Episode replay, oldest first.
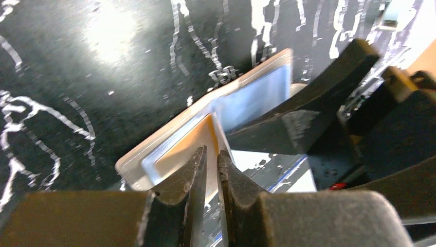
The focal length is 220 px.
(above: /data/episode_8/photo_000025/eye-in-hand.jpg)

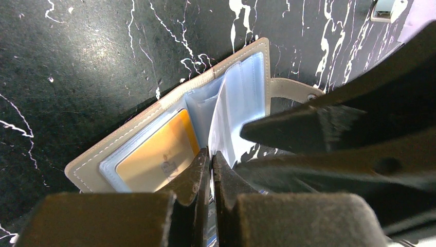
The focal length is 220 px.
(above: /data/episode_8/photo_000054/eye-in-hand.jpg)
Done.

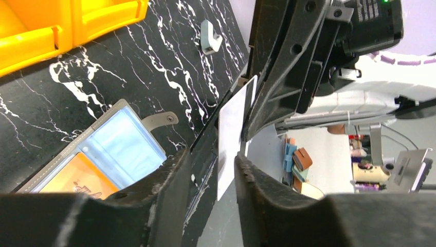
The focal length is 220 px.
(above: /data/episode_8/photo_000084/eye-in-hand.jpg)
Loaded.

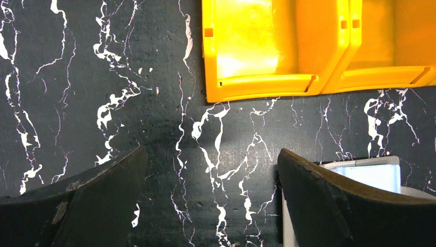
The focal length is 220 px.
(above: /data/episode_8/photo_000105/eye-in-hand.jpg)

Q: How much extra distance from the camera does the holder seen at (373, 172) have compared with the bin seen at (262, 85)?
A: 4.8 cm
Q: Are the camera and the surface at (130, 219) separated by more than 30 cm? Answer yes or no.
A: No
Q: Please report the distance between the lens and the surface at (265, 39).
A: 25.1 cm
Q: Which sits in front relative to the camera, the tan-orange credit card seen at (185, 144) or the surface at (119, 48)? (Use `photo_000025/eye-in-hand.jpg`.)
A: The surface at (119, 48)
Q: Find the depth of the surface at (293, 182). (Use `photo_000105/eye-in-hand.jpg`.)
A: 12.0 cm
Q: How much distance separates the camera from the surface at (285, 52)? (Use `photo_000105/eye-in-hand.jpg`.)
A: 25.3 cm
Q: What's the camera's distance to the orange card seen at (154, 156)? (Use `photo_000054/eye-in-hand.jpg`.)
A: 13.8 cm
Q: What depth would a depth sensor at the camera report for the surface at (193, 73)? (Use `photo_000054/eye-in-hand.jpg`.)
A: 14.2 cm
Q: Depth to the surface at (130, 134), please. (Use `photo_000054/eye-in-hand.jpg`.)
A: 12.5 cm
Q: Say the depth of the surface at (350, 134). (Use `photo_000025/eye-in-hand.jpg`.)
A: 15.4 cm
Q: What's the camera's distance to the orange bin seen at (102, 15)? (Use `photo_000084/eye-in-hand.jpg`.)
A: 23.2 cm
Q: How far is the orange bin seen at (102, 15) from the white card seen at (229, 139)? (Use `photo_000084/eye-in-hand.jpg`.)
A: 19.7 cm
